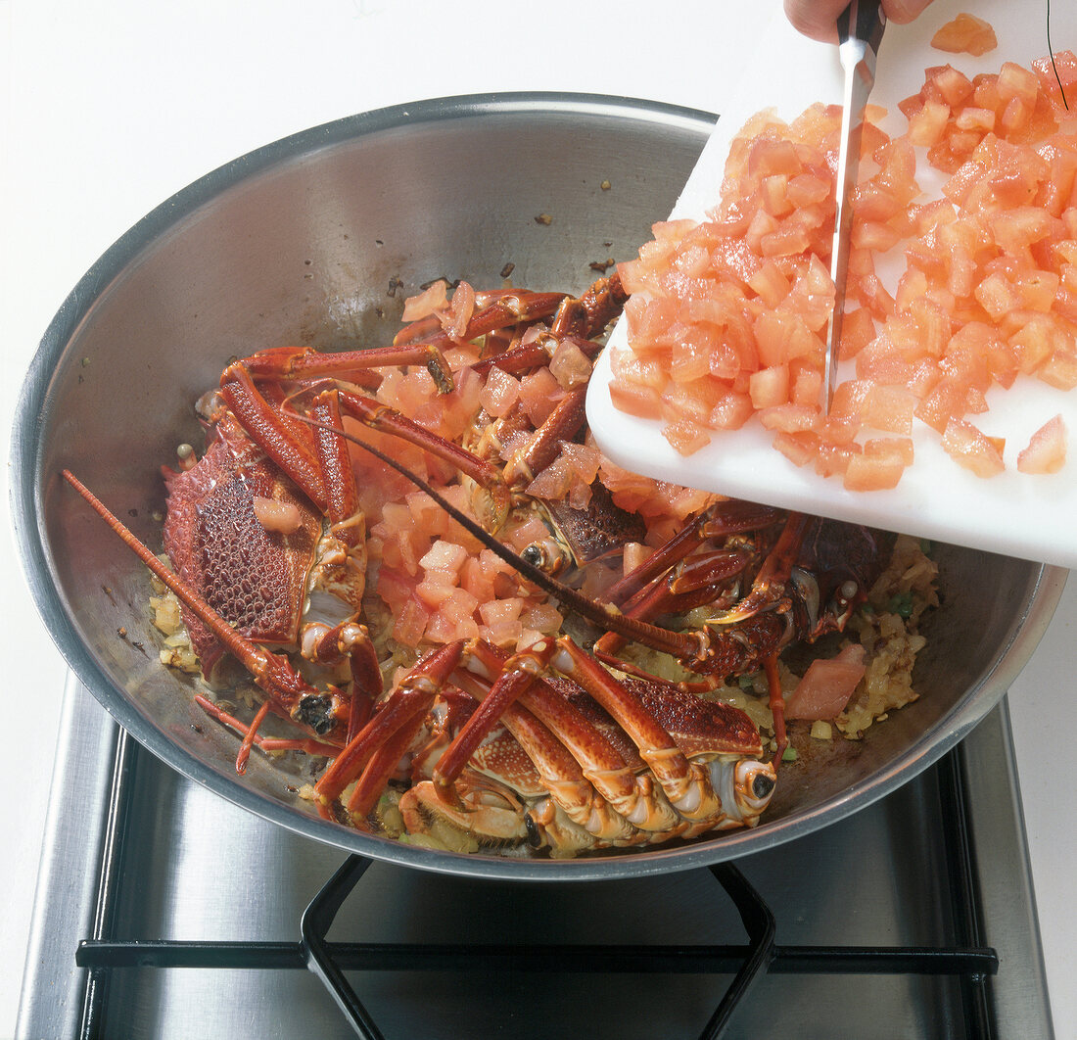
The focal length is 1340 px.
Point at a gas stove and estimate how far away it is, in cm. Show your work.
Position in the image: (523, 952)
Edges: (40, 914), (1035, 929)
Size in the image = sqrt((1035 - 40)**2 + (929 - 914)**2) = 995 px
Real size ~ 28.3 cm
Distance from the camera = focal length * real size / size in the image = 1340 * 28.3 / 995 = 38.1 cm
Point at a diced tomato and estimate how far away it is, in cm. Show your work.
Position in the image: (827, 685)
Edges: (786, 718), (864, 652)
Size in the image = sqrt((864 - 786)**2 + (718 - 652)**2) = 102 px
Real size ~ 3.0 cm
Distance from the camera = focal length * real size / size in the image = 1340 * 3.0 / 102 = 39.4 cm
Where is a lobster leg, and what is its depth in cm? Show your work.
Position in the image: (593, 751)
Edges: (484, 645), (667, 831)
Size in the image = sqrt((667 - 484)**2 + (831 - 645)**2) = 261 px
Real size ~ 6.9 cm
Distance from the camera = focal length * real size / size in the image = 1340 * 6.9 / 261 = 35.4 cm
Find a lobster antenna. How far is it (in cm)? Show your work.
Position in the image: (531, 570)
Edges: (299, 415), (679, 654)
Size in the image = sqrt((679 - 299)**2 + (654 - 415)**2) = 449 px
Real size ~ 11.3 cm
Distance from the camera = focal length * real size / size in the image = 1340 * 11.3 / 449 = 33.7 cm
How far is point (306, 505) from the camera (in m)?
0.407
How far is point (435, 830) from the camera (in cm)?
37.3
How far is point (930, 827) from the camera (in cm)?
40.1
